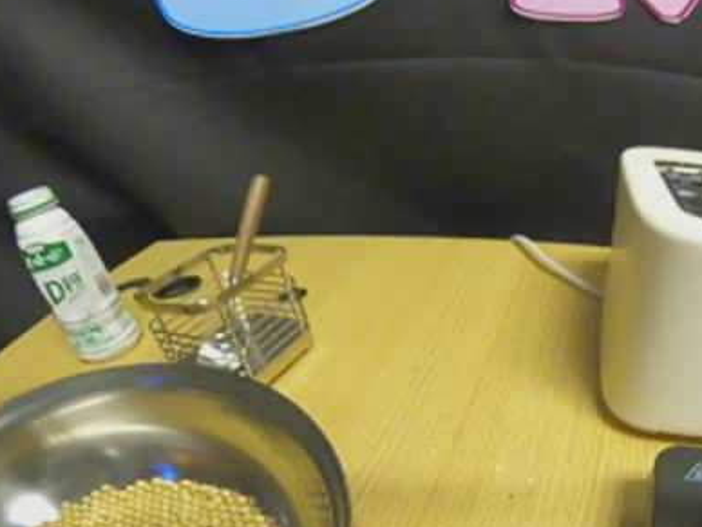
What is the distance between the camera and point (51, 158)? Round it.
30 inches from the camera.
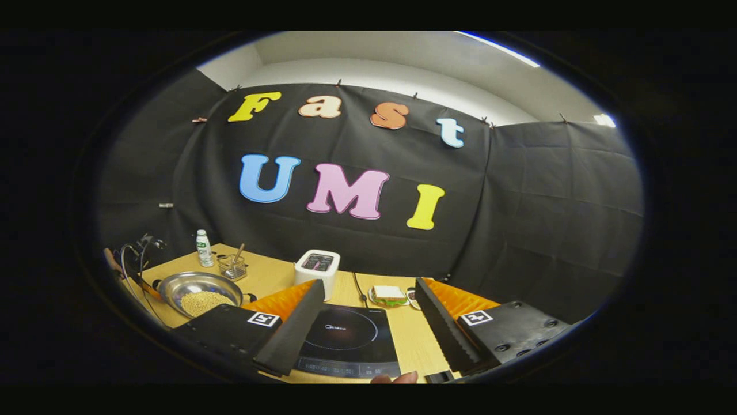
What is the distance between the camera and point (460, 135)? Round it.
31 inches from the camera.
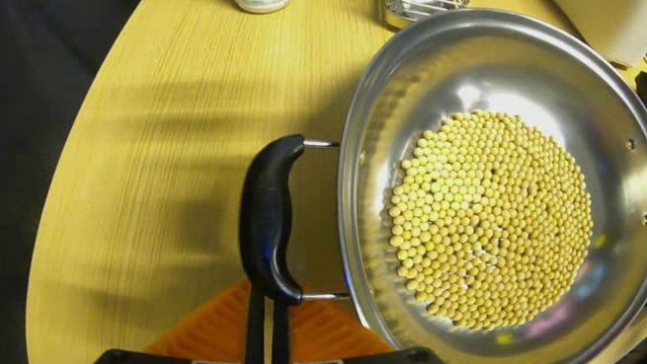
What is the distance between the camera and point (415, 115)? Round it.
8 inches from the camera.
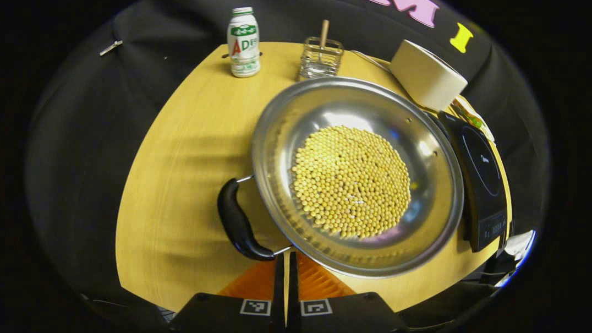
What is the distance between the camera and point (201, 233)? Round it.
7 inches from the camera.
